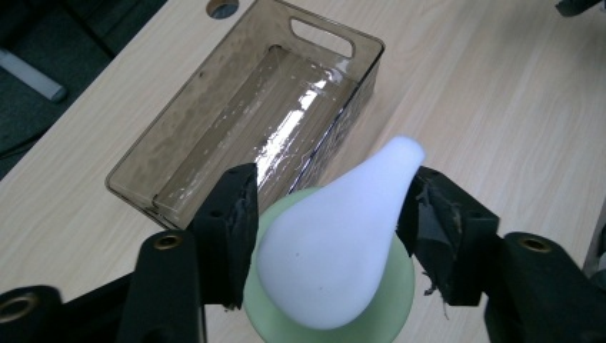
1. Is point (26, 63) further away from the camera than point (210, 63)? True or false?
true
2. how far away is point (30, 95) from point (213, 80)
1289mm
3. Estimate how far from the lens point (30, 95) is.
1190mm
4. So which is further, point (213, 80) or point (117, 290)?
point (213, 80)
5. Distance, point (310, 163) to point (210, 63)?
157mm
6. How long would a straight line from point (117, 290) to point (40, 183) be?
418mm
